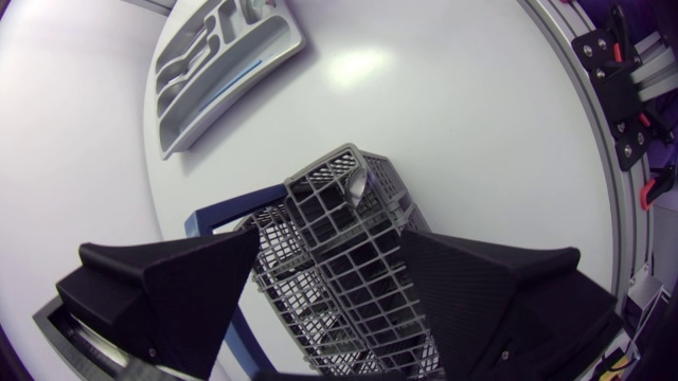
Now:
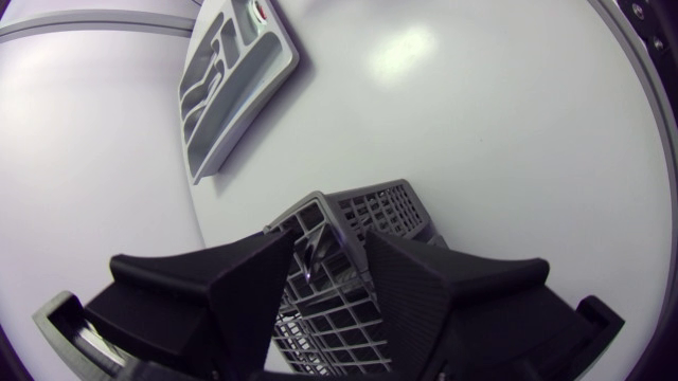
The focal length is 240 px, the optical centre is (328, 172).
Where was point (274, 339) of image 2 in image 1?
[272, 302]
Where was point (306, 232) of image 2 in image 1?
[335, 177]
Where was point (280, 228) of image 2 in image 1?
[306, 177]
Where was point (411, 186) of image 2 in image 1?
[392, 165]
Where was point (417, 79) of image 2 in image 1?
[406, 78]
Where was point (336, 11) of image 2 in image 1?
[340, 11]
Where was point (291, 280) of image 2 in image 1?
[312, 227]
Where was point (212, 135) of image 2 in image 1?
[187, 111]
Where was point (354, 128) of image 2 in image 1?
[346, 111]
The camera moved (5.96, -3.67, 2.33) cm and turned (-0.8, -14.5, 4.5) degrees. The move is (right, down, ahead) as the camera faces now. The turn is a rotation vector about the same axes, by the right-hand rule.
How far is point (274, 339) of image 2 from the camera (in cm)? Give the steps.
In image 1: (272, 302)
Lens distortion: too large to triangulate
Estimated depth ≈ 18.1 cm
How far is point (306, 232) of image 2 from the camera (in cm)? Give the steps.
In image 1: (335, 177)
Lens distortion: small
Corrected for the turn = (335, 177) rotated by (0.8, 14.5, -4.5) degrees = (398, 171)
Disparity in x = 398 - 306 = 92 px
Pixels from centre = 398 - 328 = 70 px
Depth = (focal length × move right - pixels from centre × move ahead) / disparity = (240 × 5.96 - 70 × 2.33) / 92 = (1430.4 - 163.1) / 92 = 1267.3 / 92 = 13.8 cm
